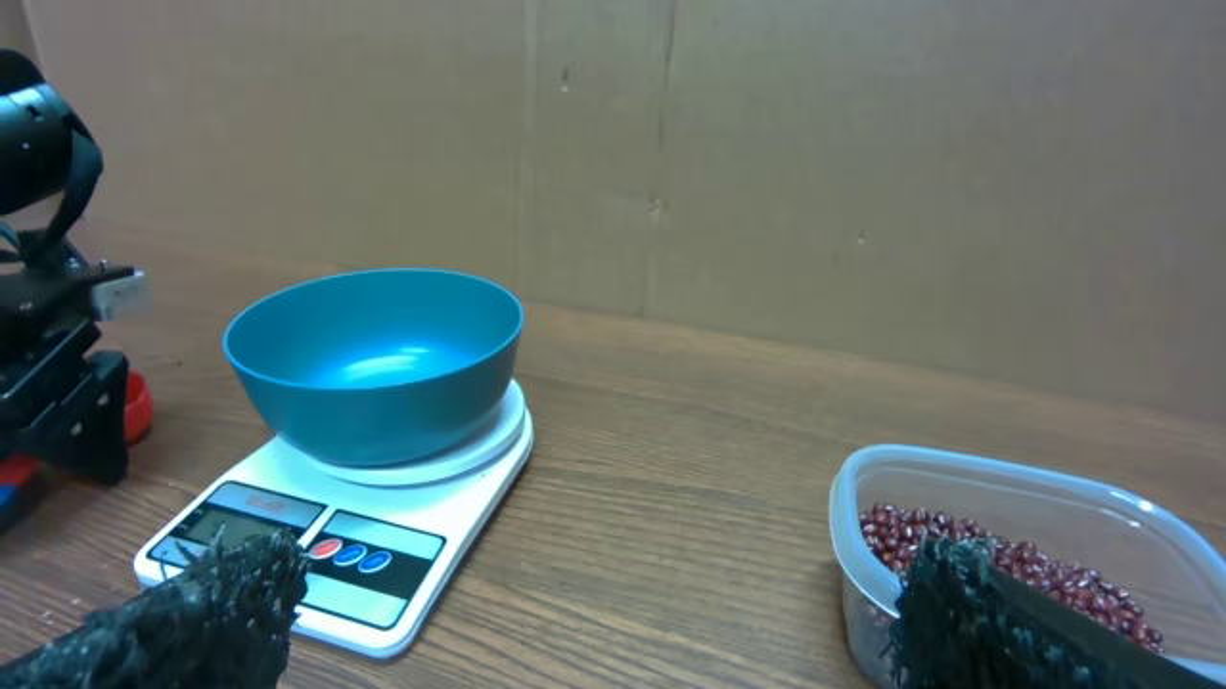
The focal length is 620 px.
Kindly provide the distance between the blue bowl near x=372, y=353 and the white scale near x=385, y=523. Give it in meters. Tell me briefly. Best guess: 0.153 meters.
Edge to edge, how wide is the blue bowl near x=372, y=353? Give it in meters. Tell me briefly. Around 0.138 meters, I'd say.
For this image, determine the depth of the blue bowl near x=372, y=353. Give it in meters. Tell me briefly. 0.445 meters or so.
